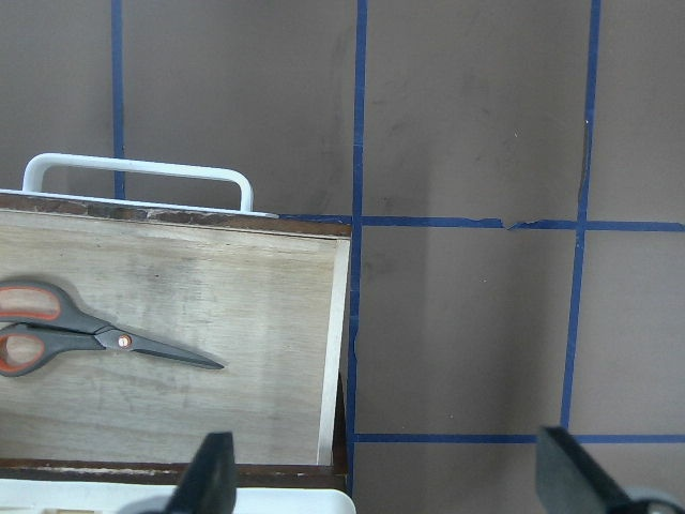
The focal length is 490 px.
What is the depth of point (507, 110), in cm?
51.1
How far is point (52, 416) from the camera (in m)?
0.397
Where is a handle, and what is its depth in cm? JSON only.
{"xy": [44, 304], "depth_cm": 38.7}
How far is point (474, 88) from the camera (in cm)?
50.7
